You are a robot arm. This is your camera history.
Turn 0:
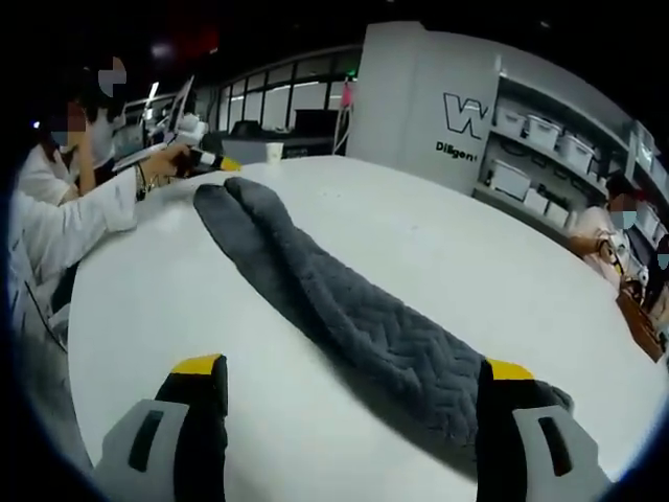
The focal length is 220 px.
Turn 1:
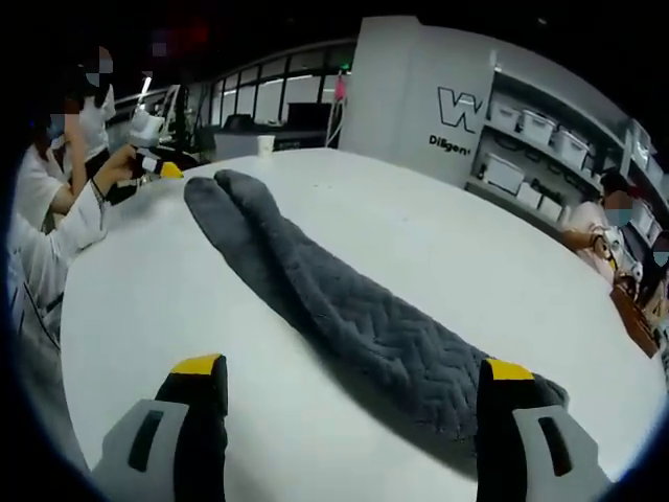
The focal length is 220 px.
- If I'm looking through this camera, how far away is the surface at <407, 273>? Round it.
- 29 cm
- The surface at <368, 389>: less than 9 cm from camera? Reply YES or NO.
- NO
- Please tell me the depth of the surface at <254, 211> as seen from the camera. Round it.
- 28 cm
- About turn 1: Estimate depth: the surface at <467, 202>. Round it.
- 68 cm
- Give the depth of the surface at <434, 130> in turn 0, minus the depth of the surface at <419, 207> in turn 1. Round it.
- 162 cm
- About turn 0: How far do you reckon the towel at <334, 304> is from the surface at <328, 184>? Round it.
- 50 cm
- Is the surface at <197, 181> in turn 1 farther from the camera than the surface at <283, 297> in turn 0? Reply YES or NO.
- YES
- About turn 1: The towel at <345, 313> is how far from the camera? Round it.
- 19 cm
